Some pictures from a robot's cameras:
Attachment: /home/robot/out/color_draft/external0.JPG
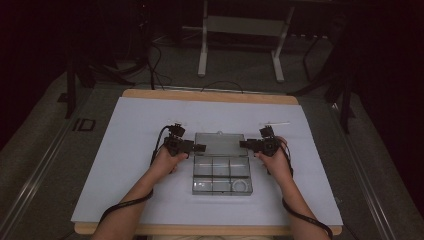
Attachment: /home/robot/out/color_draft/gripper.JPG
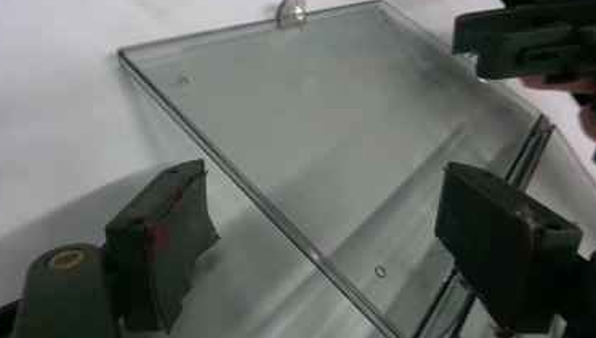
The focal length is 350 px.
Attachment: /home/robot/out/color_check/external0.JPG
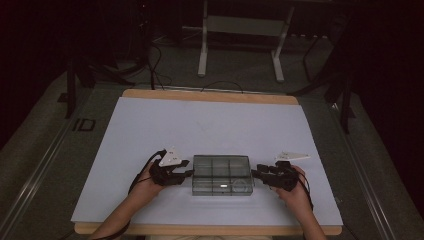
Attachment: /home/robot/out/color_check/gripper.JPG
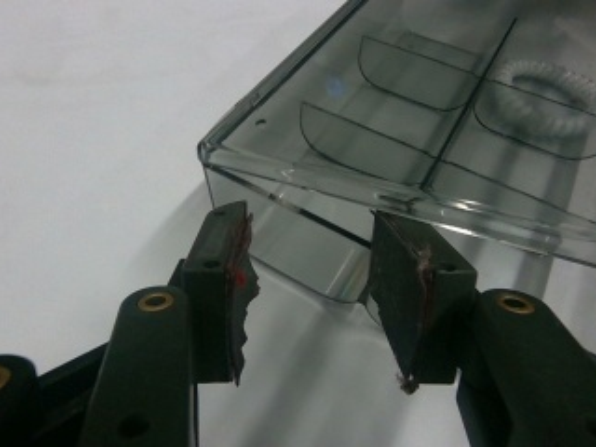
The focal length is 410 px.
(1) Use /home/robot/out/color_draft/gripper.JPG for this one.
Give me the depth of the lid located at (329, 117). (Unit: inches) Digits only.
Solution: 6.5
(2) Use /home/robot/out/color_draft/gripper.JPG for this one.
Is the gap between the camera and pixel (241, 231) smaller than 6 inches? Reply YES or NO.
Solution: YES.
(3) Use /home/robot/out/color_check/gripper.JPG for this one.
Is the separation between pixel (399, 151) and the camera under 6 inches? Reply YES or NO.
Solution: NO.
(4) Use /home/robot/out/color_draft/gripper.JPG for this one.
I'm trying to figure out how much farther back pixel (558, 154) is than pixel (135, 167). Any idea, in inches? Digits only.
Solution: 8.2
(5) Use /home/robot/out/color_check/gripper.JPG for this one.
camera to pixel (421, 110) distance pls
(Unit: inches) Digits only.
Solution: 8.2
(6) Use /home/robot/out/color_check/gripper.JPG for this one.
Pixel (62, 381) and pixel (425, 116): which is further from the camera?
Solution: pixel (425, 116)
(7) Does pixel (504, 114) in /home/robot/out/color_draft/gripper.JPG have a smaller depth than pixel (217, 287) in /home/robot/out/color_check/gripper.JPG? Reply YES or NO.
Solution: NO.
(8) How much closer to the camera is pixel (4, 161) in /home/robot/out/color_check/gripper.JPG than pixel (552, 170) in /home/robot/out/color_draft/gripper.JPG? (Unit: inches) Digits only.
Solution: 4.4
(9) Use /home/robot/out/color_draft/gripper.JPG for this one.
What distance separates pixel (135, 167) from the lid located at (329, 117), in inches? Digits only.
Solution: 3.6
